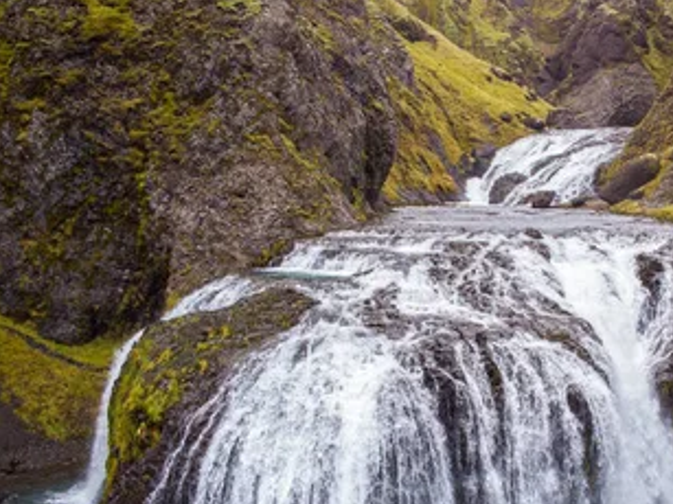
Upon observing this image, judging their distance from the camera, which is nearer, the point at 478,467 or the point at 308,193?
the point at 478,467

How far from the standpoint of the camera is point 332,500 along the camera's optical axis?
13.3m

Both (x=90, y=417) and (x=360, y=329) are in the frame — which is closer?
(x=360, y=329)

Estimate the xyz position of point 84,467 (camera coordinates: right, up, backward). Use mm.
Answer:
(-8045, -7153, -22792)

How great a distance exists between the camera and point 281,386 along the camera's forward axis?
1523 cm

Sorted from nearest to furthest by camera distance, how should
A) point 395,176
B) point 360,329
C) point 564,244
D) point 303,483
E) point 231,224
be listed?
point 303,483 → point 360,329 → point 564,244 → point 231,224 → point 395,176

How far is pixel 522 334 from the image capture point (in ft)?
54.5

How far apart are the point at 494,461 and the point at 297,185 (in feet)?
55.8

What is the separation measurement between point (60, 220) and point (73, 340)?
5051mm

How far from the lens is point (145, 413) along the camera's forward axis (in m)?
15.8

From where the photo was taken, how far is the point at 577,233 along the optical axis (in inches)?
948

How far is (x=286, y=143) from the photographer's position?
97.1 feet

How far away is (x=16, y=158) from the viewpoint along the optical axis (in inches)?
1198

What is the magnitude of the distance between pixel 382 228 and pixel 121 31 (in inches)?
570

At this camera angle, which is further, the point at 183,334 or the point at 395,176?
the point at 395,176

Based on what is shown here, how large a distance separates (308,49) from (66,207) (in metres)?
12.6

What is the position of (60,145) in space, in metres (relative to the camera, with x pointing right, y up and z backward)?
(-10.94, 4.16, -30.26)

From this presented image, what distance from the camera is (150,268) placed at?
2831cm

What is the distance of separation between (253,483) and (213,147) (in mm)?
17813

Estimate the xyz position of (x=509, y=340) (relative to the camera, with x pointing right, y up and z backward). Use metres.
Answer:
(4.41, -2.25, -16.09)

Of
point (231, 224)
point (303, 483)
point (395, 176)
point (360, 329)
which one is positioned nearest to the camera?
point (303, 483)

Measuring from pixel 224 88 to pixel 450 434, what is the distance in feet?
67.1

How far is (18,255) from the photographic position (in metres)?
29.5
